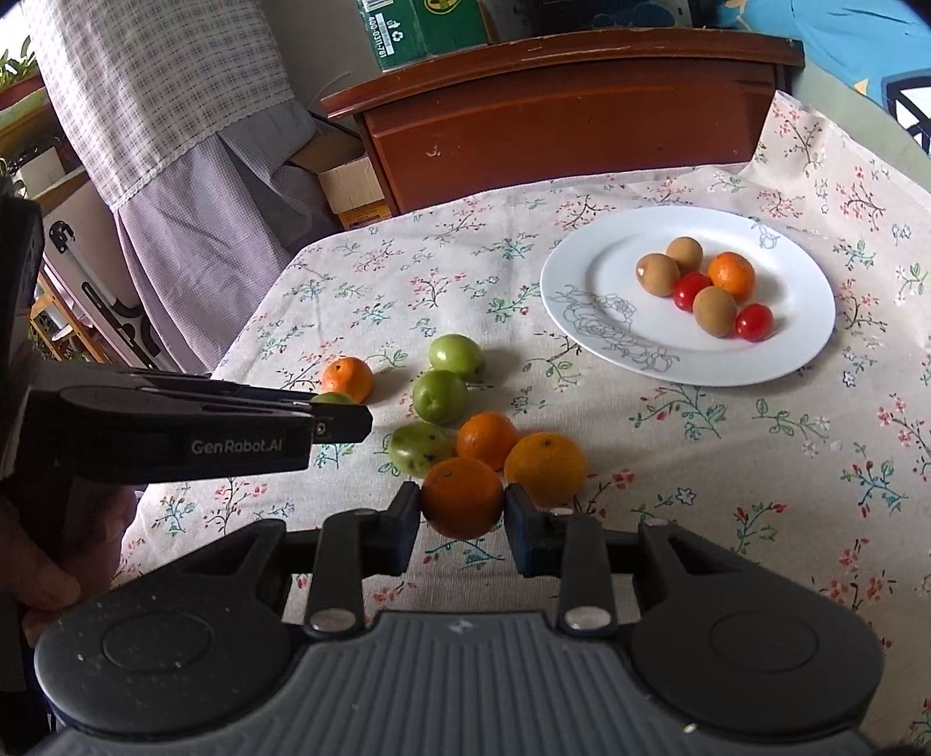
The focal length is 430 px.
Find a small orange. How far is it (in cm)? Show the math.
Pixel: (347, 376)
Edge pixels: (325, 368), (372, 386)
Apparent size = √((372 - 325)² + (386 - 368)²) = 50 px
True size ≈ 3.2 cm
Distance = focal length · true size / apparent size = 430 · 3.2 / 50 = 27.5 cm
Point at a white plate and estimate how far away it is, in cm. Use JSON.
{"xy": [593, 295], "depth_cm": 27.3}
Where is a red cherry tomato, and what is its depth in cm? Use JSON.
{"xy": [754, 321], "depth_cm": 20.1}
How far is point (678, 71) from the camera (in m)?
0.286
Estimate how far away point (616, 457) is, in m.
0.194
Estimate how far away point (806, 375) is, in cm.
18.4
